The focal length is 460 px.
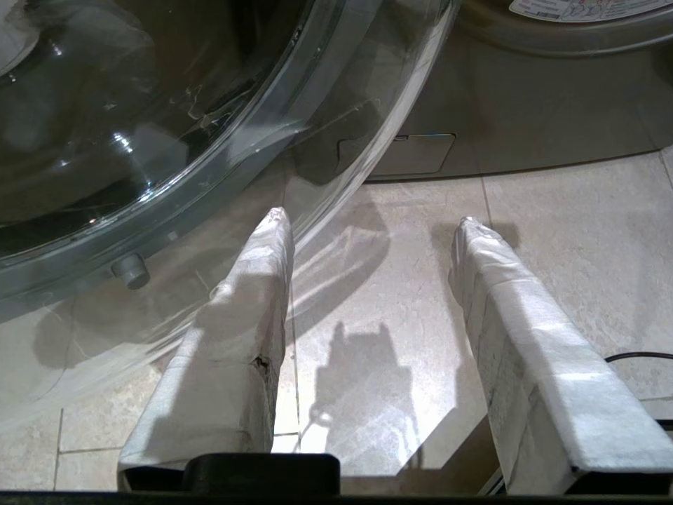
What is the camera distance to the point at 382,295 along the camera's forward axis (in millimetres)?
702

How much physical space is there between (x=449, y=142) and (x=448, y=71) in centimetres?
14.6

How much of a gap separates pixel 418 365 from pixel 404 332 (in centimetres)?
5.2

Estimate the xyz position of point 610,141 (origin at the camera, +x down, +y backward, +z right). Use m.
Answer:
(-0.176, -0.724, 0.433)

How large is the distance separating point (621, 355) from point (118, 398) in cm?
73.7

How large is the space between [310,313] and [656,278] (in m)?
0.553

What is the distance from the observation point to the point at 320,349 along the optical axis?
671 mm

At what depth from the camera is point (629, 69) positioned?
0.554 meters

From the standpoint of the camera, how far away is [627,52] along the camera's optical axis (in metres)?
0.525

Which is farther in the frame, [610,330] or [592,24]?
[610,330]

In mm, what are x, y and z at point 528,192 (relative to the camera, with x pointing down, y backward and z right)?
(-101, -769, 320)

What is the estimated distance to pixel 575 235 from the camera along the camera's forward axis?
29.43 inches

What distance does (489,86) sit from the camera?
54.9 centimetres

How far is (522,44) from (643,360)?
503 mm

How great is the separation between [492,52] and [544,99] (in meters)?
0.131

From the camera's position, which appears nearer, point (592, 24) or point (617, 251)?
point (592, 24)

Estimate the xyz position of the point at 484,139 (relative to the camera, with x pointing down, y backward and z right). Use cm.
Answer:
(-16.3, -65.8, 21.1)

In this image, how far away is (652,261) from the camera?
73.6 cm

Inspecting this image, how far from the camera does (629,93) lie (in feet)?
1.983

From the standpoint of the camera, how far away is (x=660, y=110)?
0.663 meters
